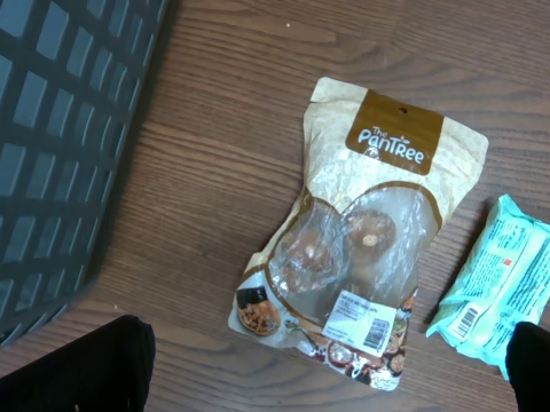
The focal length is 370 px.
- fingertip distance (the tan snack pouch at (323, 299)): 19cm
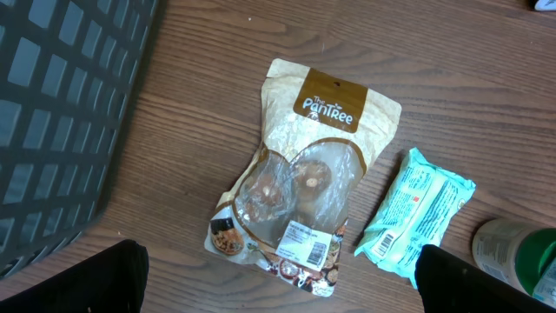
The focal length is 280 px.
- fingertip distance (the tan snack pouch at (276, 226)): 19cm
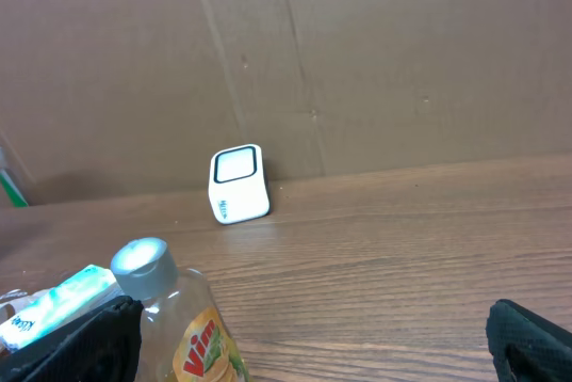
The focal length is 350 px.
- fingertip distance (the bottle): 15cm
